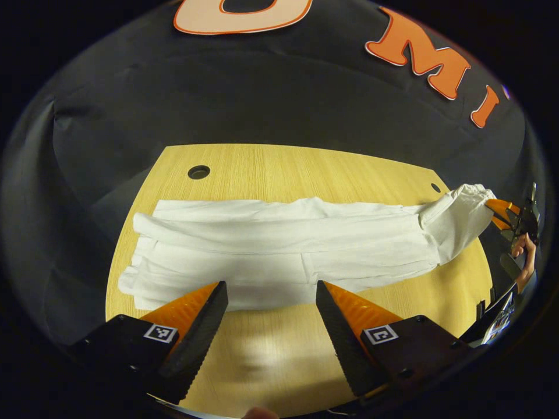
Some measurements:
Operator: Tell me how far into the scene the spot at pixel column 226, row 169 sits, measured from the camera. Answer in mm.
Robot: 435 millimeters
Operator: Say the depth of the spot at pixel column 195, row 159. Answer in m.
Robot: 0.455 meters
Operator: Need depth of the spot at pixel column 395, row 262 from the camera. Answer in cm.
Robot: 30.0 centimeters
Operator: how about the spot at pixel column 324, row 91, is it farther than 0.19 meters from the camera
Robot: Yes
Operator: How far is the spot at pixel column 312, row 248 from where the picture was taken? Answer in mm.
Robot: 306 millimeters
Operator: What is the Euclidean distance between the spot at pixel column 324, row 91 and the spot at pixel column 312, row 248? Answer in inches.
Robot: 15.2 inches
